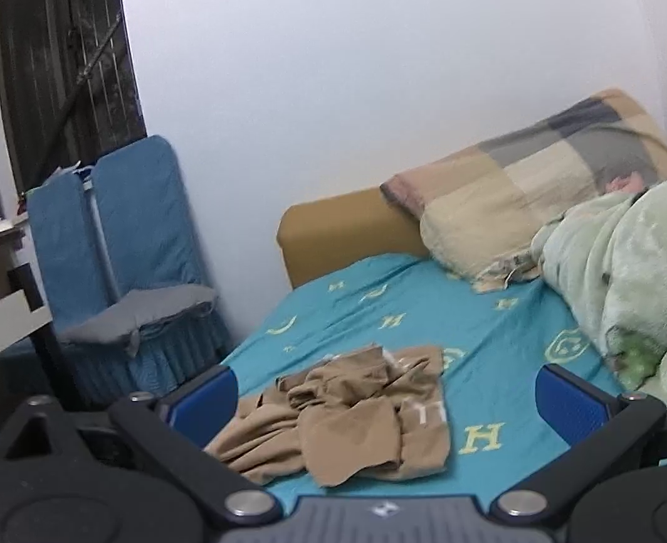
* **the surface at x=14, y=297 to the surface at x=259, y=169 straight line:** 0.8 metres
* **greater camera distance (the surface at x=116, y=270, the surface at x=343, y=446):** The surface at x=116, y=270
* **camera depth of the surface at x=259, y=169:** 1.4 metres
* **farther from lens, the surface at x=118, y=180 or the surface at x=0, y=150:** The surface at x=0, y=150
* **depth reading for the surface at x=14, y=297:** 0.8 metres
* **measured distance the surface at x=118, y=180 to the surface at x=0, y=150:** 0.9 metres
